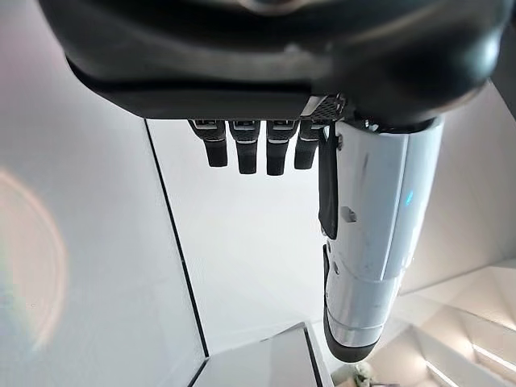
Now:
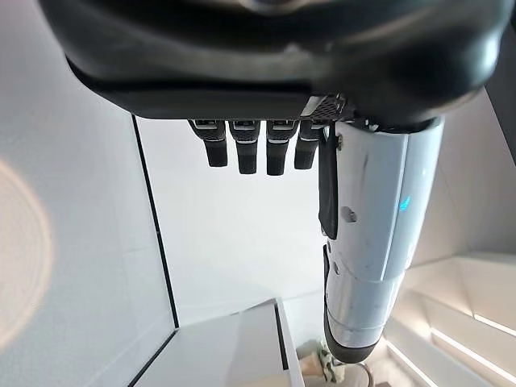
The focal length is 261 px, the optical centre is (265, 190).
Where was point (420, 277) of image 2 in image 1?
[455, 290]
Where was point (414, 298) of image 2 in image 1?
[450, 313]
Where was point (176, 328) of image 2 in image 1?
[206, 357]
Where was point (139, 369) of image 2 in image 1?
out of view
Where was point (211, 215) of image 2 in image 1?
[233, 240]
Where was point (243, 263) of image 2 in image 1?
[268, 287]
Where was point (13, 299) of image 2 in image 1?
[57, 343]
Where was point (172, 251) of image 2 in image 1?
[197, 279]
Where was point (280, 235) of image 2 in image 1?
[304, 256]
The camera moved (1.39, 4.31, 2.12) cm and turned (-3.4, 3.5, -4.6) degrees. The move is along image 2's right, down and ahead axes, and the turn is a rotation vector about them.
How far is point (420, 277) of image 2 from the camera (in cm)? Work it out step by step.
In image 1: (455, 290)
Lens distortion: small
Without the rotation = (455, 290) rotated by (3.4, -3.5, 4.6) degrees = (421, 282)
Disparity in y = 282 - 277 = 5 px, too small to triangulate
Depth by eye ≈ 169.4 cm
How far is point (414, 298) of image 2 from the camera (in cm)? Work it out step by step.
In image 1: (450, 313)
Lens distortion: small
Without the rotation = (450, 313) rotated by (3.4, -3.5, 4.6) degrees = (414, 303)
Disparity in y = 303 - 298 = 5 px, too small to triangulate
Depth by eye ≈ 166.1 cm
